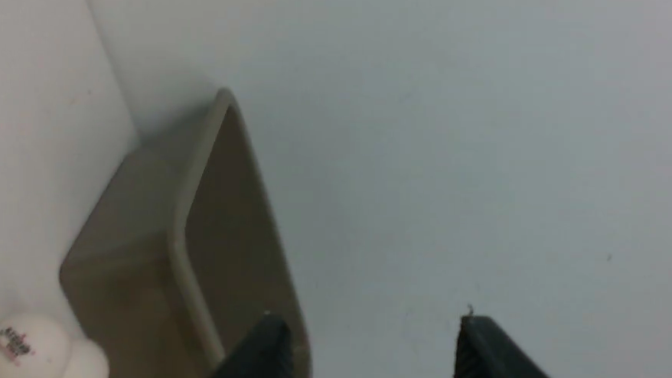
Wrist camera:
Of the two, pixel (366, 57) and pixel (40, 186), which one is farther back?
pixel (366, 57)
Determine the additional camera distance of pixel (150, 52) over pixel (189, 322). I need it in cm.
13.6 cm
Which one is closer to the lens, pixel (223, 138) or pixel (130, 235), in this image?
pixel (130, 235)
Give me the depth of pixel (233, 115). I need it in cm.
55.1 cm
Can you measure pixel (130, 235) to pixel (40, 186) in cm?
7.1 cm
